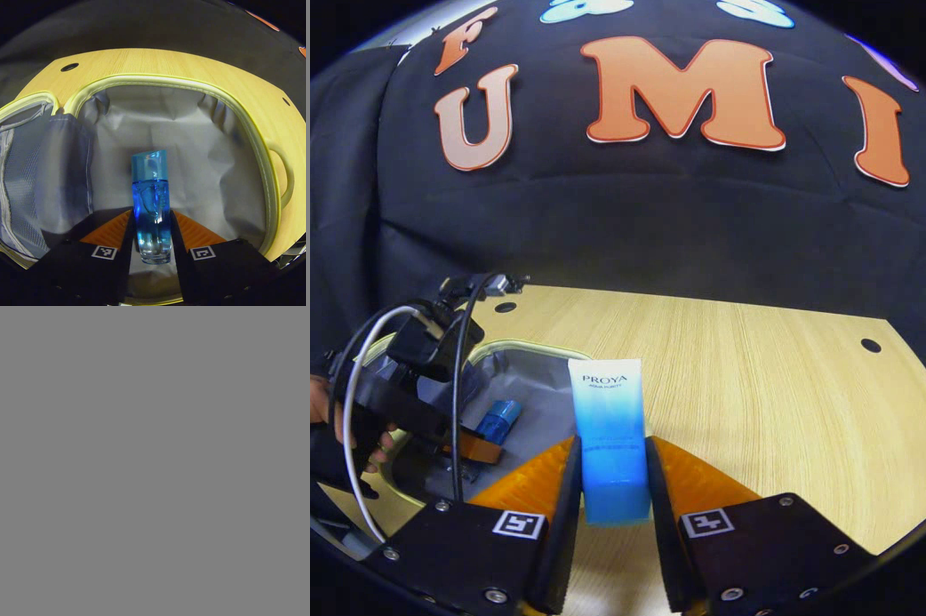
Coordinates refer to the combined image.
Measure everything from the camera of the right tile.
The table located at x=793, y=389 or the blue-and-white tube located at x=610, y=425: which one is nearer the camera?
blue-and-white tube

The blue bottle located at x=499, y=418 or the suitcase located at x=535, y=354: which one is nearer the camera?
blue bottle

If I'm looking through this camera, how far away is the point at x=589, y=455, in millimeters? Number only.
121

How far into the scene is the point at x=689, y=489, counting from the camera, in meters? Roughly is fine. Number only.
0.08

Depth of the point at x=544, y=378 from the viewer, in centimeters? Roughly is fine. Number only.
40

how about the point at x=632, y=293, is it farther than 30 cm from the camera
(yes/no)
Yes

